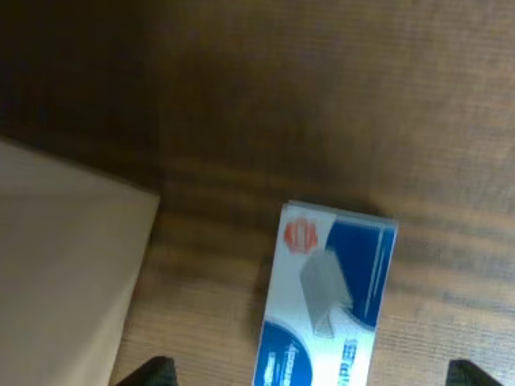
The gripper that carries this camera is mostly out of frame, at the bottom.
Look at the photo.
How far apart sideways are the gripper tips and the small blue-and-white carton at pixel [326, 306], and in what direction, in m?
Just about 0.004m right.
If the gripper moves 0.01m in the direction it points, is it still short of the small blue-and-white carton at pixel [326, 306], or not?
Yep.
